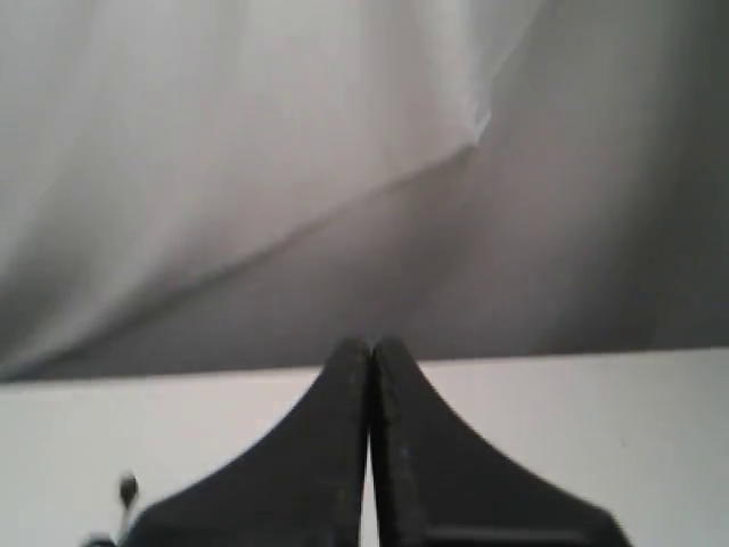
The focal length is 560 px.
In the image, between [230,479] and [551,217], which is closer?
[230,479]

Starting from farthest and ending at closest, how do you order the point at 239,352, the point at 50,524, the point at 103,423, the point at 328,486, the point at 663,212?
the point at 239,352
the point at 663,212
the point at 103,423
the point at 50,524
the point at 328,486

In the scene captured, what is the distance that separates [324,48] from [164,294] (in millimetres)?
438

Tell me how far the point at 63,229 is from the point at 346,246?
1.323 feet

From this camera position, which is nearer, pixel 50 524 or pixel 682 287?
pixel 50 524

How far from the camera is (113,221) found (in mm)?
806

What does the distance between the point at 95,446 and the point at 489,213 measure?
56.5cm

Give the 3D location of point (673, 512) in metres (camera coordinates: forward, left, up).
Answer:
(0.450, -0.247, -0.208)

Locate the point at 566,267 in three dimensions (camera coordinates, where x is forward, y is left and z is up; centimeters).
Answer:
(81.8, -29.5, -2.5)

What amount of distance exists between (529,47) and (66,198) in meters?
0.647

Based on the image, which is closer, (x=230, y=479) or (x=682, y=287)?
(x=230, y=479)

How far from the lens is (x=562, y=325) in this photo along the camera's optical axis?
0.858m

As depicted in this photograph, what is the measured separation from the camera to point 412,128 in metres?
0.748

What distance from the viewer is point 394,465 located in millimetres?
71

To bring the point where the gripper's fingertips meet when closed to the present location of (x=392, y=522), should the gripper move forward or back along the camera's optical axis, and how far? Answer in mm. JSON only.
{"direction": "back", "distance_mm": 58}

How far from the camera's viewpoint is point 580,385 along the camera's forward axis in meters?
0.606

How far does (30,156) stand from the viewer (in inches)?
29.54

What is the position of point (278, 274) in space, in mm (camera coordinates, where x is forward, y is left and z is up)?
(846, 129, -36)

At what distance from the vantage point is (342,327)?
0.879 meters

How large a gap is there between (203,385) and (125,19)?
46.1 centimetres

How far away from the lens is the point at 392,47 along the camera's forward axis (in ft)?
2.345

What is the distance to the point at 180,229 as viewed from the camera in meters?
0.816

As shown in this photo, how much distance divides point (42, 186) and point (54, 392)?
0.276m

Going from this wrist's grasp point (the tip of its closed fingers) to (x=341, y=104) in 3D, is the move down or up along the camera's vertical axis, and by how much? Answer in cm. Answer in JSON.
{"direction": "up", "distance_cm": 22.7}

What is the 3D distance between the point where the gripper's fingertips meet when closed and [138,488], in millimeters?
520

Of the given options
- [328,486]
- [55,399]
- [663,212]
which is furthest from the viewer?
[663,212]

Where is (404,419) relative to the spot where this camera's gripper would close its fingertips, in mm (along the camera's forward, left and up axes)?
(-39, -4, 9)
